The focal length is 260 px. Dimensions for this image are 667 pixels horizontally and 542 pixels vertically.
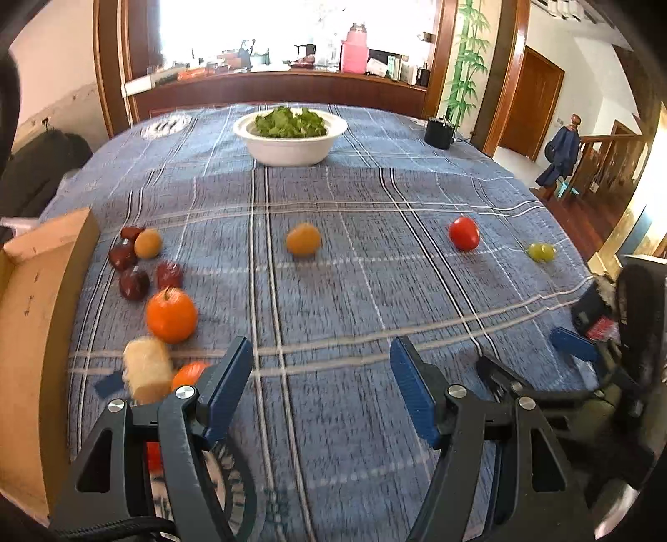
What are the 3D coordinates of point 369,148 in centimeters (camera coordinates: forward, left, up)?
(37.5, -7.9, 20.0)

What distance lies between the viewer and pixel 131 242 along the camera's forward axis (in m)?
0.187

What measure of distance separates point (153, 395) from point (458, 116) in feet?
3.570

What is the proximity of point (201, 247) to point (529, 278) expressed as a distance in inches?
13.02

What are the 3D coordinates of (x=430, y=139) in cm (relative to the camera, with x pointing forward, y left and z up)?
(42.5, -21.8, 26.4)

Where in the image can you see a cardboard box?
[33,325]

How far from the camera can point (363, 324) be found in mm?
170

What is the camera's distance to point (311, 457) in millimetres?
112

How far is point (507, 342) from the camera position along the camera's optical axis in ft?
0.534

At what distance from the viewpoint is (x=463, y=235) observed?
0.701 feet

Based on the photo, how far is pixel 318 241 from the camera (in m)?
0.203

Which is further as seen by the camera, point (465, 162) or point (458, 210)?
point (465, 162)

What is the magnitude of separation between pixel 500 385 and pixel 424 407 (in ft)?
0.310

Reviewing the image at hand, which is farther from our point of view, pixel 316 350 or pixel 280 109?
pixel 280 109

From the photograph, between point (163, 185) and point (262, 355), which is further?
point (163, 185)

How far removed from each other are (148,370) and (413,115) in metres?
0.864

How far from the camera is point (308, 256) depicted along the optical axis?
0.209 meters

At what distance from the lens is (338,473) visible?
10.7 cm
